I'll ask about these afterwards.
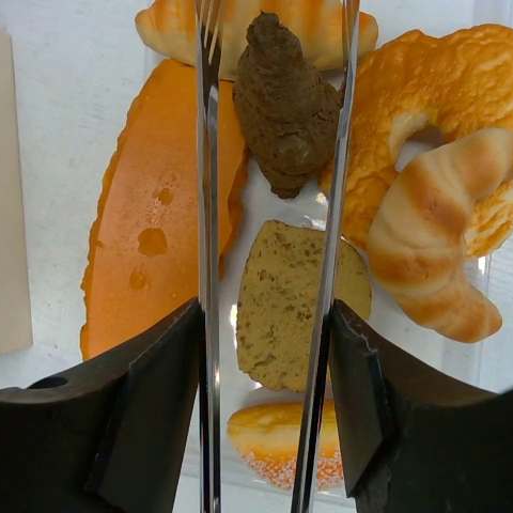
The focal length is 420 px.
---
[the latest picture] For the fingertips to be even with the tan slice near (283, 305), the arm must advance 7 cm.
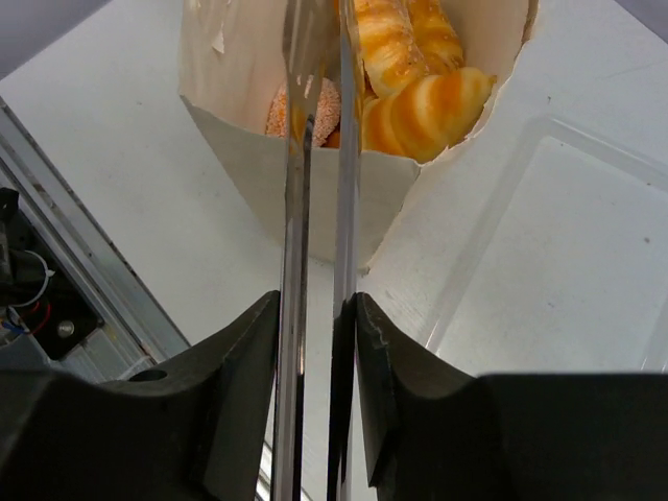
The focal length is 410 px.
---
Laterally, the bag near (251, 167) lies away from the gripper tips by 5 cm left.
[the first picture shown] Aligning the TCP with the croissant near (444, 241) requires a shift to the right.
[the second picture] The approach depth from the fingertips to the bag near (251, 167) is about 12 cm.
